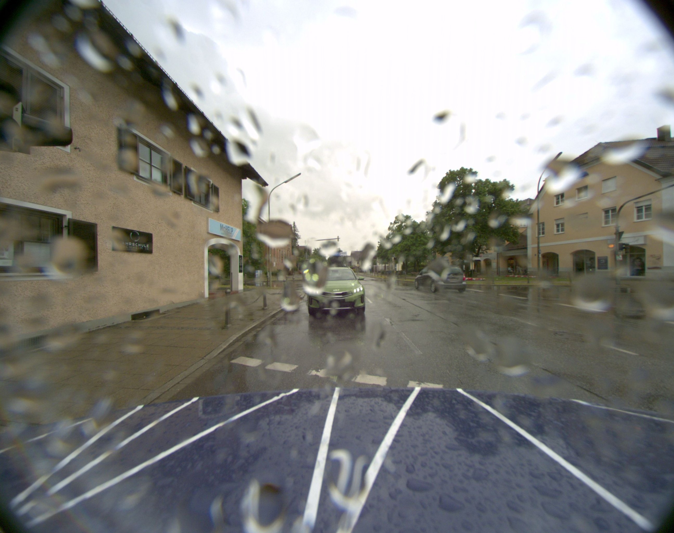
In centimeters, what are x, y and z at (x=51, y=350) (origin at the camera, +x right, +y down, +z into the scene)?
(-564, 159, 465)

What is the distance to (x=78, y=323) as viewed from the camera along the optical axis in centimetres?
521

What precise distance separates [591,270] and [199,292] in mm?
35989

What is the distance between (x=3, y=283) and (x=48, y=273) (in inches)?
34.3

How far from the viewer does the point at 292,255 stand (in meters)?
70.2

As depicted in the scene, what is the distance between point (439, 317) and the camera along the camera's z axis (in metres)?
7.31

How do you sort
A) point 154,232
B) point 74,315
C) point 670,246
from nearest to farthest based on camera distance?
point 74,315 → point 154,232 → point 670,246

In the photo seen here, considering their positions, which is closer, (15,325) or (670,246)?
(15,325)

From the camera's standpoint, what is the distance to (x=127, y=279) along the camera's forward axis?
21.0 feet

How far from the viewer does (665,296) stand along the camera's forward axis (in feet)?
60.0

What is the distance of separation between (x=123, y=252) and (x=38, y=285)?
2.01 meters

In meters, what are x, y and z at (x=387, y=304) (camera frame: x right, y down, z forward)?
(2.12, 1.50, 10.14)

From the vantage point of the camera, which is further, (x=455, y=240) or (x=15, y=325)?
(x=455, y=240)

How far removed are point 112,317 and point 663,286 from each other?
97.8ft

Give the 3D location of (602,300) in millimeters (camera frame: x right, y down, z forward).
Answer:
(24935, 2988, 22369)

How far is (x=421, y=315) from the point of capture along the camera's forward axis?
7722mm

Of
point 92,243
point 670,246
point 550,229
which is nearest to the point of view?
point 92,243

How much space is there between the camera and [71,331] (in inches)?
199

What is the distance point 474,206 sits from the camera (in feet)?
85.1

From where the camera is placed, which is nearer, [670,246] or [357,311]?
[357,311]

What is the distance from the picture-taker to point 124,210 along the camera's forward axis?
20.7 feet

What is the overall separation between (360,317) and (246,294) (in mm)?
7923

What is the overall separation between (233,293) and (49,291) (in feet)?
26.5
